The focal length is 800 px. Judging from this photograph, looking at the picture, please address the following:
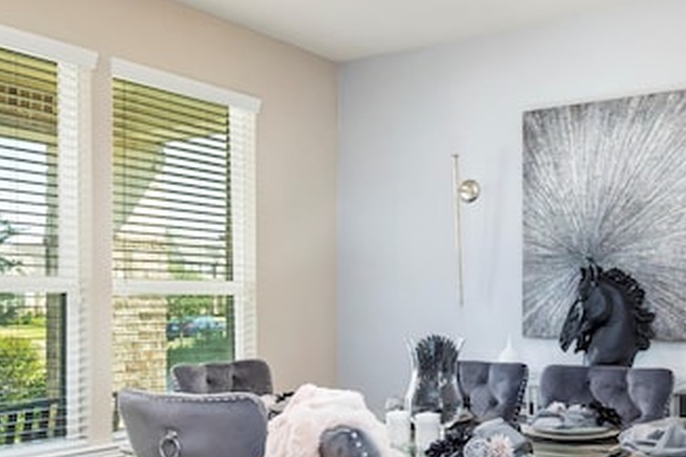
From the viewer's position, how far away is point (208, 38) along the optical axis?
4505 mm

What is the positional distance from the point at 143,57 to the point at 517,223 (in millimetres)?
2063

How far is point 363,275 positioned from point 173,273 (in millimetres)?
1218

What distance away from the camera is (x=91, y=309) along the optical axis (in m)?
3.87

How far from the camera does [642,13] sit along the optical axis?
3.93 metres

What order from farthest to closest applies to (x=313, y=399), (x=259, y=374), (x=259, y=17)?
(x=259, y=17)
(x=259, y=374)
(x=313, y=399)

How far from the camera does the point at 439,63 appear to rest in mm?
4748

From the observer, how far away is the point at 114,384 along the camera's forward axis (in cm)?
394

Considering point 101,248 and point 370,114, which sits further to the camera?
point 370,114

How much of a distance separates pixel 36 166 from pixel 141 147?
0.56 m

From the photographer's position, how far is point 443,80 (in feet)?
15.5

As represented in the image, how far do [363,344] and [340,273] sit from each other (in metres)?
0.49

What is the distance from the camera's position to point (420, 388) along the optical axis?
2.41 metres

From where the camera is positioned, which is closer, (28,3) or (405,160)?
(28,3)

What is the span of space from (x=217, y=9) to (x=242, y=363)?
189 cm

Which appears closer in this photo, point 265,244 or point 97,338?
point 97,338

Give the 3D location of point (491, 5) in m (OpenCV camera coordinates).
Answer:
(0.76, -1.13, 4.09)

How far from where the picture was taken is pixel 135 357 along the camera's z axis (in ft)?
13.4

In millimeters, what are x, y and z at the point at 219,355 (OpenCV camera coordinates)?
(-664, 701, 4507)

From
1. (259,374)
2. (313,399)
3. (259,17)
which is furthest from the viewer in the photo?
(259,17)

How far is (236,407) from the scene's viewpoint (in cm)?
214

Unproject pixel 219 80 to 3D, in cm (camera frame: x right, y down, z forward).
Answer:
(-64, -78, 454)

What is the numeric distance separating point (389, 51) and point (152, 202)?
1696 mm
